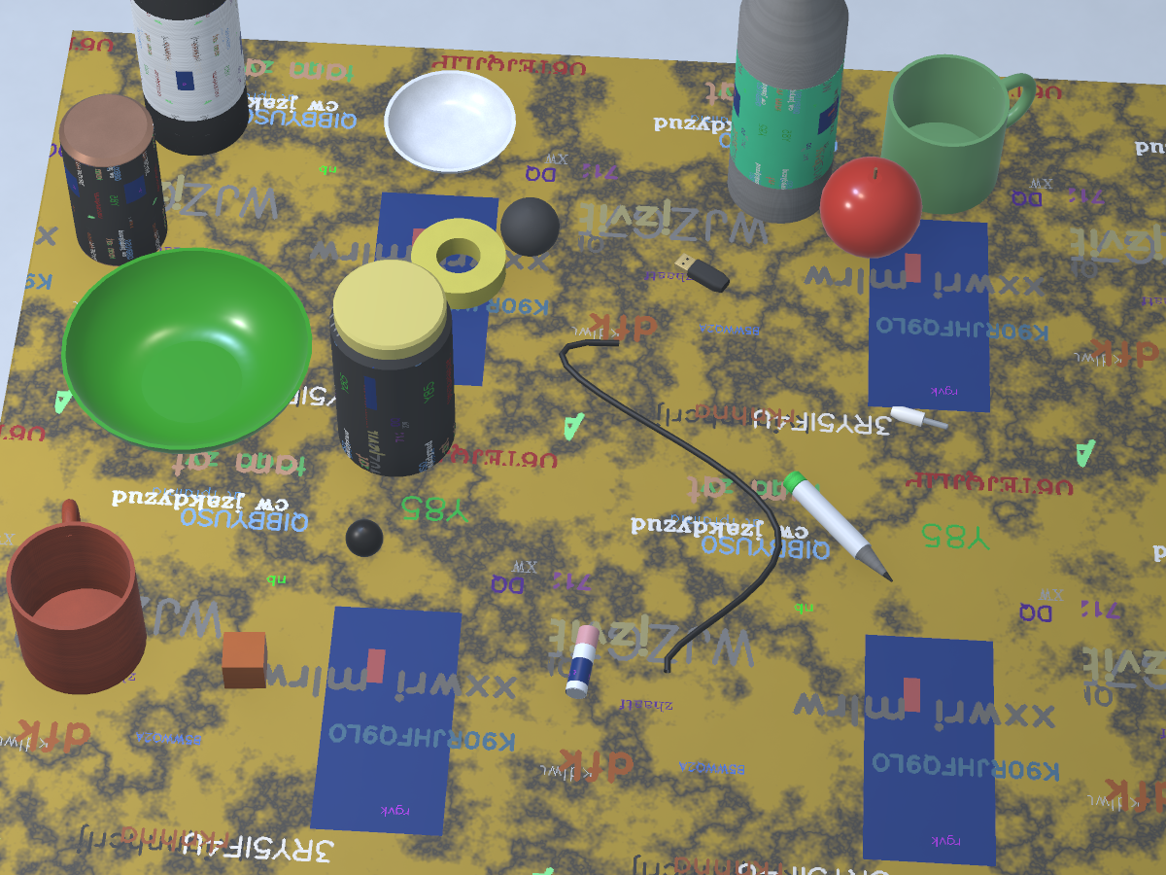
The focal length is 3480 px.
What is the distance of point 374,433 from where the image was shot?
2.370 m

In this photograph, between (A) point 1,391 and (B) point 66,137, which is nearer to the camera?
(B) point 66,137

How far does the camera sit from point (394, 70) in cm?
262.8

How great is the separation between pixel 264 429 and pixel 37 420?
6.29 inches

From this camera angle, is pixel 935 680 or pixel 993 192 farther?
pixel 993 192

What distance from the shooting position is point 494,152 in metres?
2.568

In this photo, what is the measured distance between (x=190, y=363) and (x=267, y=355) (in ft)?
0.180

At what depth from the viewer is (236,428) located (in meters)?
2.427

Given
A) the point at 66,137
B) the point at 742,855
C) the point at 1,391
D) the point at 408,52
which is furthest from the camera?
the point at 1,391

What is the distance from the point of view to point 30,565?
230.5 cm

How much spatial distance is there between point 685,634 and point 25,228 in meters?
1.296

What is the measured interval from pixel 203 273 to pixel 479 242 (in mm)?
199

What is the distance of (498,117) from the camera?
2589 mm

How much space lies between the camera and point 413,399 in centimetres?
233.9

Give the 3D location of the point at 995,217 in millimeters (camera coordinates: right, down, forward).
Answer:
(302, -161, 2554)

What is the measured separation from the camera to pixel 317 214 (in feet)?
8.361

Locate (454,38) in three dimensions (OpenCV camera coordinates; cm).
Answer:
(-13.2, -41.0, 358.3)

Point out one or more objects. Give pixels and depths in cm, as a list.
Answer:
- battery (582, 662): 231.7 cm
